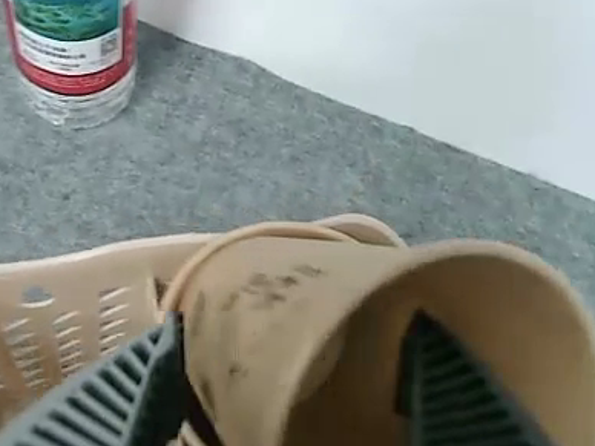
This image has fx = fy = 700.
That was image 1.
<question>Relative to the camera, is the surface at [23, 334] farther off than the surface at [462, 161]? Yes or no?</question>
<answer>no</answer>
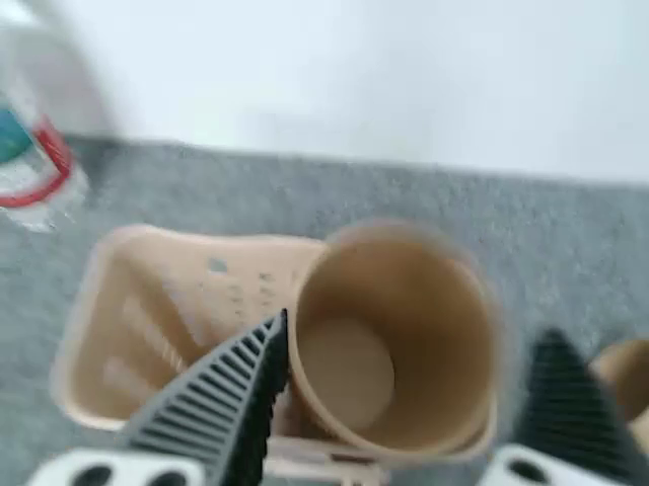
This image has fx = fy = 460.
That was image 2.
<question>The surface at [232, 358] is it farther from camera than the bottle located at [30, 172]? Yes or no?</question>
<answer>no</answer>
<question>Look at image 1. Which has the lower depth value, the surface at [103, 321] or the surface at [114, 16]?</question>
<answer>the surface at [103, 321]</answer>
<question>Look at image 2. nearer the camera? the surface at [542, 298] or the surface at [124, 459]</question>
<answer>the surface at [124, 459]</answer>
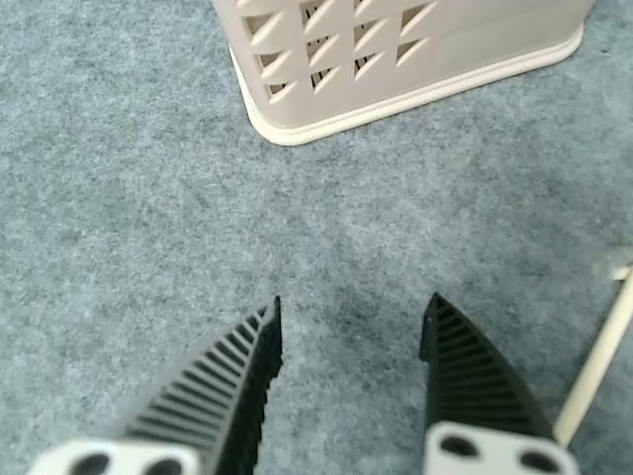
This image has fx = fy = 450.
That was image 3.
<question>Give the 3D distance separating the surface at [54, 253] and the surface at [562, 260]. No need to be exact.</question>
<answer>approximately 18 cm</answer>
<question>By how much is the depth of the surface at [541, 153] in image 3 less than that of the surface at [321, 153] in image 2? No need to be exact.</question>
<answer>21 cm</answer>
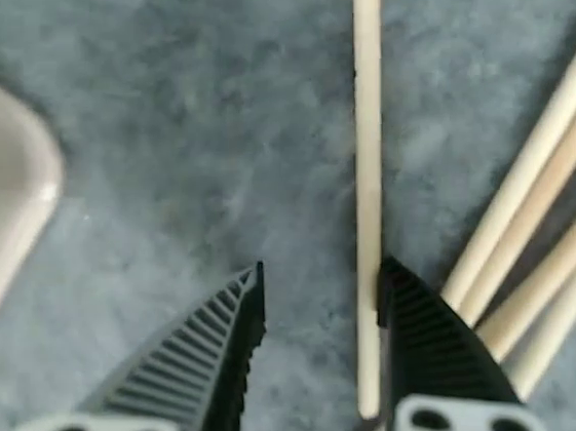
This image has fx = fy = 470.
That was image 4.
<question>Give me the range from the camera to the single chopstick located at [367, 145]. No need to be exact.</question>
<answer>approximately 12 cm</answer>
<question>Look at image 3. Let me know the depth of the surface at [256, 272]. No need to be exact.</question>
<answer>approximately 17 cm</answer>
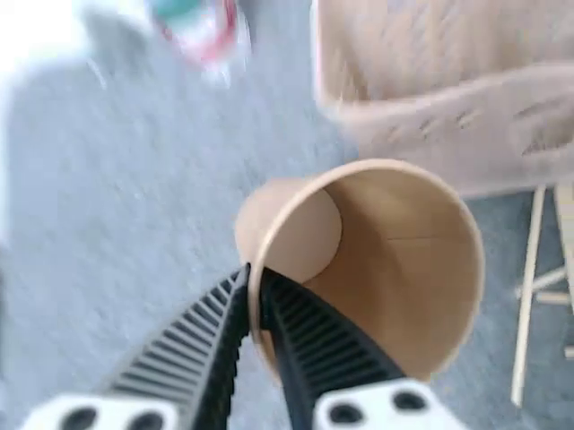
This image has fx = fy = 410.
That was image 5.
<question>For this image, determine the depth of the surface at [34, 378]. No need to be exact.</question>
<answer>approximately 42 cm</answer>
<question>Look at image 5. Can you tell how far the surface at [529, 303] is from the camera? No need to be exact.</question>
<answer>approximately 28 cm</answer>
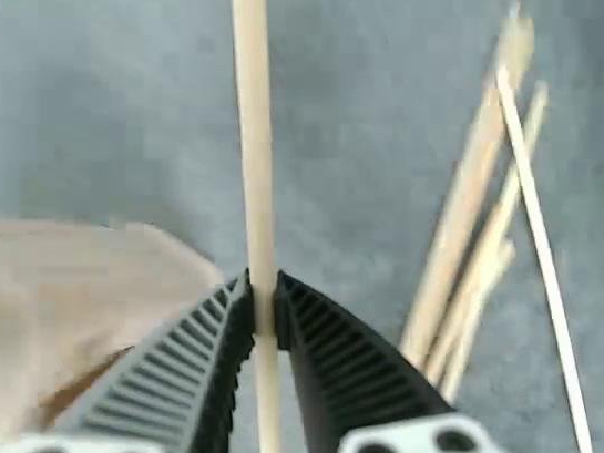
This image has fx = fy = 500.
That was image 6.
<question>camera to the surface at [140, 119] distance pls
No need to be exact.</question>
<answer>approximately 27 cm</answer>
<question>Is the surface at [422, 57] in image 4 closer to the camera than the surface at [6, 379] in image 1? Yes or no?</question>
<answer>yes</answer>
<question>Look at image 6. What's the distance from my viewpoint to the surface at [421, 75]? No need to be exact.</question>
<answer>approximately 25 cm</answer>
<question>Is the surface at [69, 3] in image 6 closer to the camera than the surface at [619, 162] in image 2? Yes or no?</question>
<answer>yes</answer>
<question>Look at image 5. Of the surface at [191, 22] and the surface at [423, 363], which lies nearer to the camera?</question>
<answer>the surface at [423, 363]</answer>
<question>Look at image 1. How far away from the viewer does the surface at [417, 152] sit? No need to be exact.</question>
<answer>approximately 40 cm</answer>
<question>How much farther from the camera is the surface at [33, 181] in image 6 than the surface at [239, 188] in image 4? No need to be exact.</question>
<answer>15 cm</answer>
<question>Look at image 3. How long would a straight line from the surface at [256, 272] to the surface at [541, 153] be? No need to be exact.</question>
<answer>approximately 11 cm</answer>
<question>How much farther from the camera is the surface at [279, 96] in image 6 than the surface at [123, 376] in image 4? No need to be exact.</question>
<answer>17 cm</answer>
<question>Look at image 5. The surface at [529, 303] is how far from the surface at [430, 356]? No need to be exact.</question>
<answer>approximately 18 cm</answer>
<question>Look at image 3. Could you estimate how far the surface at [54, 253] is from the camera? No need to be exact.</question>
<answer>approximately 17 cm</answer>
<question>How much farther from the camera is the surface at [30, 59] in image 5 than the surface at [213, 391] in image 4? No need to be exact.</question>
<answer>36 cm</answer>
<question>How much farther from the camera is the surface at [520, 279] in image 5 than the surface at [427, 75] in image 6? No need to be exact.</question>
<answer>4 cm</answer>
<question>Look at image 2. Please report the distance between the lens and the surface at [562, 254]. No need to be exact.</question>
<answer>approximately 33 cm</answer>
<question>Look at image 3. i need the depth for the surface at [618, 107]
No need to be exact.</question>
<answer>approximately 17 cm</answer>
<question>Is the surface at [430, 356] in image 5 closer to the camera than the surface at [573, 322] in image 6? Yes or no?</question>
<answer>yes</answer>
